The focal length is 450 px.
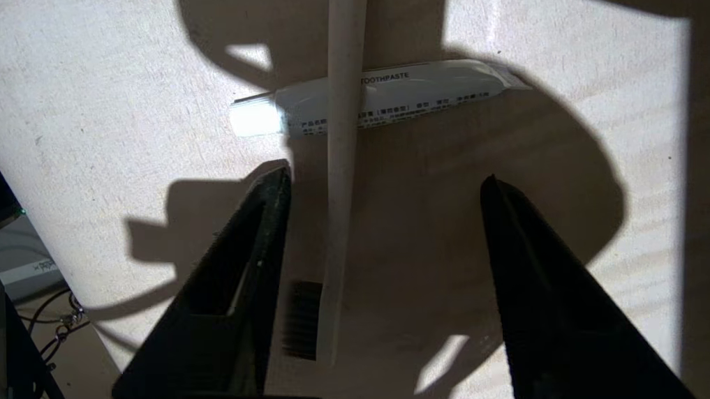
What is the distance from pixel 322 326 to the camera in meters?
0.14

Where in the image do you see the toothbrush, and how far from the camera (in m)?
(341, 158), 0.117 m

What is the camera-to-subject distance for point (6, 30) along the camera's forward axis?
105mm

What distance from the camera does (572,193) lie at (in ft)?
0.43

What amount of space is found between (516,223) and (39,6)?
11.9cm

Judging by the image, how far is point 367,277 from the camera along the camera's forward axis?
5.46 inches

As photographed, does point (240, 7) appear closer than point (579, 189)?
Yes

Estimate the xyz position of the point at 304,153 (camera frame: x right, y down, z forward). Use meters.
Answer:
(-0.014, -0.013, 0.121)

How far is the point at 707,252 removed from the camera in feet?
0.47

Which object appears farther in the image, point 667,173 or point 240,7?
point 667,173

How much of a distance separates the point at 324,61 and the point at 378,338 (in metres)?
0.09

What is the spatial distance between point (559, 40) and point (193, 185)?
102 mm

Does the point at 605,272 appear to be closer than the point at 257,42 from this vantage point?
No

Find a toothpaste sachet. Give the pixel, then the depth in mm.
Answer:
(388, 95), 113 mm

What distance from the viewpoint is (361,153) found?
0.403 ft

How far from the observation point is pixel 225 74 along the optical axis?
11.0cm

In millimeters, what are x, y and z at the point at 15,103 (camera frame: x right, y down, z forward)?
(-84, -24, 110)

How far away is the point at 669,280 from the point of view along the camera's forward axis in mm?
144

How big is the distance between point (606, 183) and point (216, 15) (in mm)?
114
